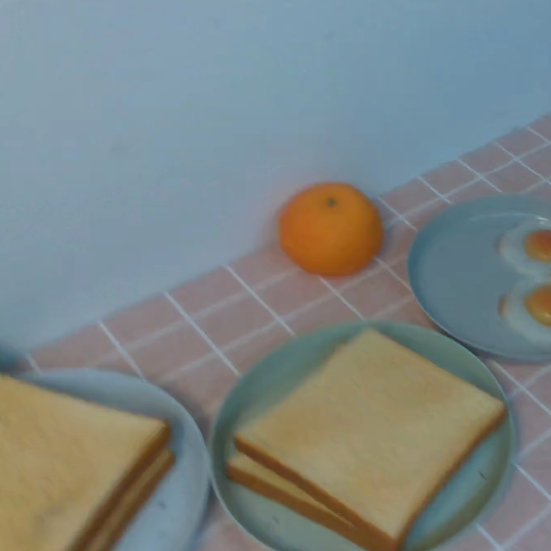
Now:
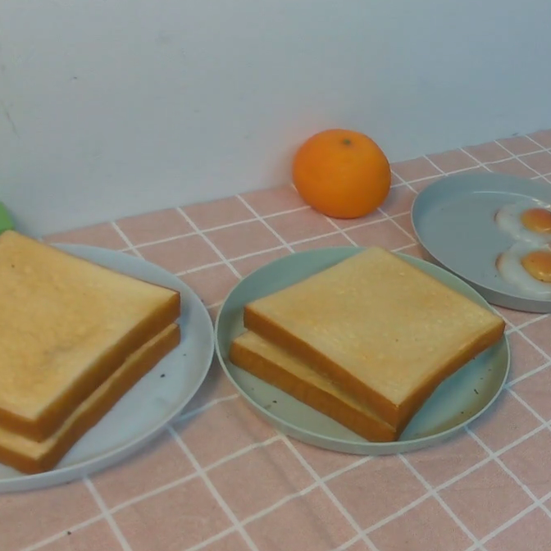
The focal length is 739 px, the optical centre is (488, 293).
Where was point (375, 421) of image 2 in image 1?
[374, 544]
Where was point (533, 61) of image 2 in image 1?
[525, 63]
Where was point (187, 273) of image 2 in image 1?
[179, 373]
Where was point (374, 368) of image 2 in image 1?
[368, 490]
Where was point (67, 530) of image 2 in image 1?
out of view
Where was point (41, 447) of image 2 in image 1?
out of view
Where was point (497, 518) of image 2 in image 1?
out of view
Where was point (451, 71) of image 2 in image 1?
[435, 96]
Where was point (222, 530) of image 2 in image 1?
out of view
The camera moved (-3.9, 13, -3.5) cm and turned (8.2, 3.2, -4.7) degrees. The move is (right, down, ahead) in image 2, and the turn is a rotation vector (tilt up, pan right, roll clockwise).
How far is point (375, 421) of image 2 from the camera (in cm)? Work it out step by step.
Same point in image 1: (374, 544)
Lens distortion: small
Without the rotation = (374, 544) rotated by (-8.2, -3.2, 4.7) degrees = (297, 660)
Disparity in y = 660 - 421 = 239 px
Pixels from centre = 660 - 293 = 367 px
Depth = (focal length × move down - pixels from centre × move ahead) / disparity = (739 × 13 - 367 × (-3.5)) / 239 = (9607 - (-1284.5)) / 239 = 10891.5 / 239 = 45.6 cm
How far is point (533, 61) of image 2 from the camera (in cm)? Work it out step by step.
Same point in image 1: (525, 63)
Lens distortion: small
Without the rotation = (525, 63) rotated by (-8.2, -3.2, 4.7) degrees = (497, 177)
Disparity in y = 177 - 61 = 116 px
Pixels from centre = 177 - 293 = -116 px
Depth = (focal length × move down - pixels from centre × move ahead) / disparity = (739 × 13 - (-116) × (-3.5)) / 116 = (9607 - 406) / 116 = 9201 / 116 = 79.3 cm
